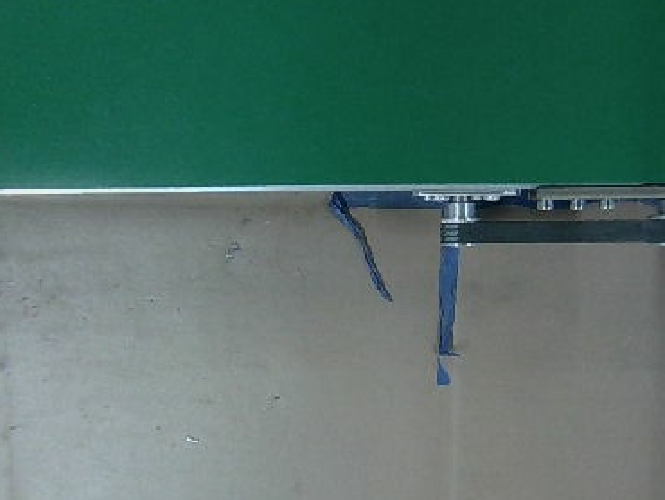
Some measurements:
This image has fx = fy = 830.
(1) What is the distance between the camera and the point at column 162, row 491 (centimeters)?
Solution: Roughly 46.6 cm
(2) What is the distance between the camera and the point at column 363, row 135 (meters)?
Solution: Roughly 0.381 m
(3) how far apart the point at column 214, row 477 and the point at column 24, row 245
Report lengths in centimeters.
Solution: Roughly 16.3 cm
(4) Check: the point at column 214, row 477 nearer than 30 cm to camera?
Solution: No
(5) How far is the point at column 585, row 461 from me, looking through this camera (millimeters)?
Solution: Roughly 445 mm
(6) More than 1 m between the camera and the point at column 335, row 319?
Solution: No
